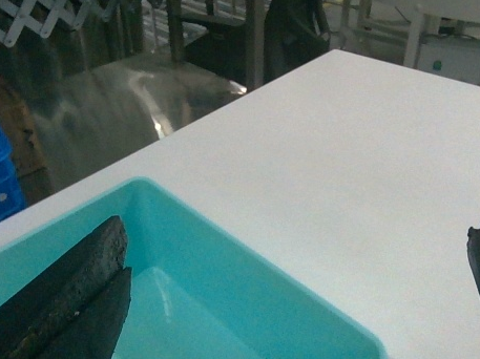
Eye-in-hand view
Operator: you're the gripper. is the light teal smooth plastic tub at x=183, y=305 less than 400mm from your fingertips?
Robot: Yes
